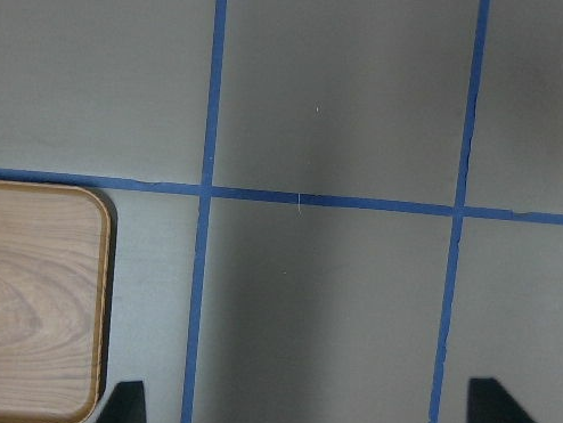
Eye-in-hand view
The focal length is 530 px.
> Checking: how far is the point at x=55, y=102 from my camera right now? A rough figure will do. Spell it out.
Four hundred sixty-one millimetres
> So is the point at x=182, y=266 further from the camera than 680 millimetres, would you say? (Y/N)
N
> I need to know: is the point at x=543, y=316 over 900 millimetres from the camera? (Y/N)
N
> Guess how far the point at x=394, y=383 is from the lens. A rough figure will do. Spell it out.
Five hundred twenty-two millimetres
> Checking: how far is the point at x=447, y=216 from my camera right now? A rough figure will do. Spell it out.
Five hundred eleven millimetres
